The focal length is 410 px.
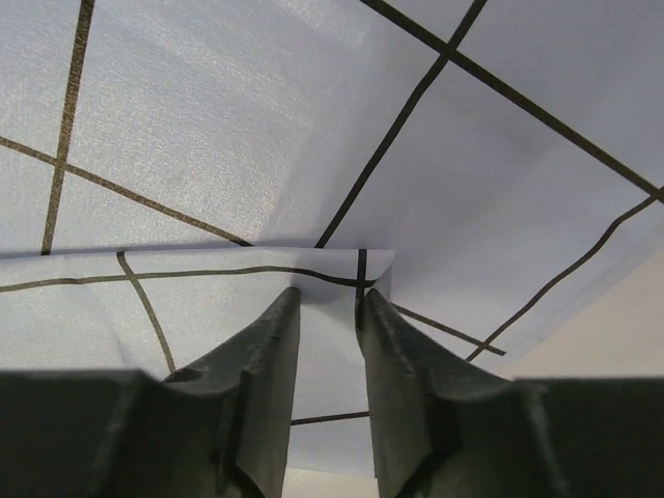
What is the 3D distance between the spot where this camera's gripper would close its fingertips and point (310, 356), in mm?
37

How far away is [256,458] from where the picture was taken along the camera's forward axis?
69 mm

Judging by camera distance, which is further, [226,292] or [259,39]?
[226,292]

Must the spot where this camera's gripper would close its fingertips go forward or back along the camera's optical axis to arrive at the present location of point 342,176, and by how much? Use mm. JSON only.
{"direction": "back", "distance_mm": 23}

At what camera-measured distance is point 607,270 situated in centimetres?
14.8

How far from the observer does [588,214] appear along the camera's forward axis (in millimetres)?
135

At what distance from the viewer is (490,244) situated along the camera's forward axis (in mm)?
141

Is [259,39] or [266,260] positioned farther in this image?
[266,260]

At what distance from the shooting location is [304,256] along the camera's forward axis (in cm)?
14.1

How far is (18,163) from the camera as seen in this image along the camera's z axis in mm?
123

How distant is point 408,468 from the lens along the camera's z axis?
0.222 feet

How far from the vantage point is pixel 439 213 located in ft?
0.440

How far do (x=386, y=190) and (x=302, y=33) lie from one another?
0.168 ft

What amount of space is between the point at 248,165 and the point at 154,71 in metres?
0.035

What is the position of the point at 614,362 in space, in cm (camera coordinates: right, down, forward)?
(12.3, 5.0, 17.7)

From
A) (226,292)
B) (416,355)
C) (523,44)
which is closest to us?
(416,355)

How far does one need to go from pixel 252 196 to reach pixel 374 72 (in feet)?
0.173

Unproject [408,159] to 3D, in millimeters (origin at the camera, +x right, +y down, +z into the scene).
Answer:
(22, -27, 123)

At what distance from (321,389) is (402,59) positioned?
0.140 m

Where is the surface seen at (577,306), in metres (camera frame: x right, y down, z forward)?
(0.095, 0.023, 0.158)

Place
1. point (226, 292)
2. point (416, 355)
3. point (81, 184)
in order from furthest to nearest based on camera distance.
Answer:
1. point (226, 292)
2. point (81, 184)
3. point (416, 355)

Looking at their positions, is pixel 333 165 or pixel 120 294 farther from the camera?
pixel 120 294

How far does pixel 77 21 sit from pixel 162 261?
77 mm

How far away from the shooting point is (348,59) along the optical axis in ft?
0.353

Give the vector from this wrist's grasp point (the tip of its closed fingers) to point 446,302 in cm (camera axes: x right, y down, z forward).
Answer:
(4.5, 0.4, 0.6)

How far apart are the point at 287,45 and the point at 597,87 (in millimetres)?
86

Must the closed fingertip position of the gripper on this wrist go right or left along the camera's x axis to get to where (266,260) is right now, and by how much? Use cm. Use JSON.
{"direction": "left", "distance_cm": 2.2}
